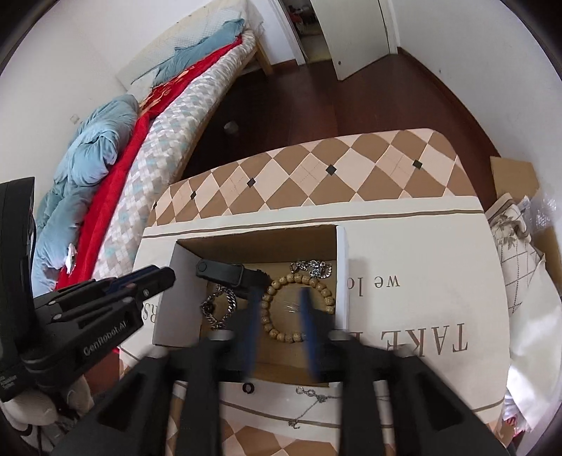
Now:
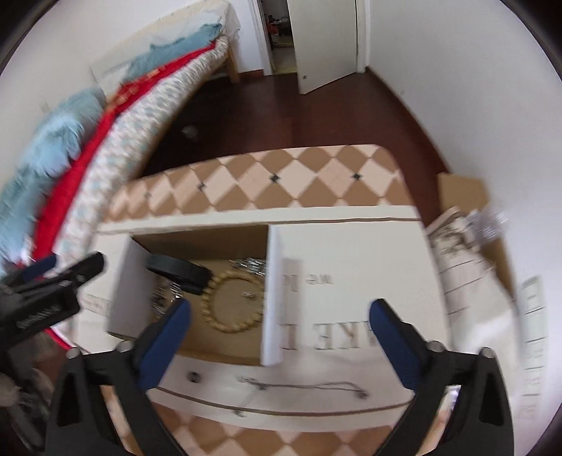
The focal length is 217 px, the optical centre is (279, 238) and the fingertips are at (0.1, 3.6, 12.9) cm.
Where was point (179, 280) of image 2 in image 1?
[233, 287]
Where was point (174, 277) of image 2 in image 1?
[227, 284]
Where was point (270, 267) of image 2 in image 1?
[338, 270]
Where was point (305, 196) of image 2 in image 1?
[365, 188]
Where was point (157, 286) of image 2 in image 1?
[209, 294]
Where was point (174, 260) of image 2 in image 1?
[227, 265]
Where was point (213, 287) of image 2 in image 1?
[272, 293]
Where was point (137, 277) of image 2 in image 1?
[186, 284]
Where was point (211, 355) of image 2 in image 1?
[270, 366]
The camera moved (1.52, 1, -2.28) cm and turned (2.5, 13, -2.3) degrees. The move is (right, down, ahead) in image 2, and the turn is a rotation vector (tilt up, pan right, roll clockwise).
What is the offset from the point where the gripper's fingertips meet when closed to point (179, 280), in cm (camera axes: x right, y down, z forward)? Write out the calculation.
Match in image 1: (233, 287)
Lens distortion: too large to triangulate
Depth by eye ≈ 22.8 cm
Right of the camera ≈ -11.5 cm
Down from the camera ≈ 4.9 cm
From the fingertips = (right, down, depth) - fingertips = (-11.5, 4.9, 22.8) - (0.1, 3.6, 12.9) = (-11.6, 1.3, 9.9) cm
Between the fingers? no
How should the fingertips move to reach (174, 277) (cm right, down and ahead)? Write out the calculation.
Match in image 1: (227, 284)
Lens distortion: too large to triangulate
Depth by eye ≈ 22.1 cm
Right of the camera ≈ -11.9 cm
Down from the camera ≈ 4.5 cm
From the fingertips = (right, down, depth) - fingertips = (-11.9, 4.5, 22.1) - (0.1, 3.6, 12.9) = (-12.0, 0.9, 9.2) cm
Between the fingers? no
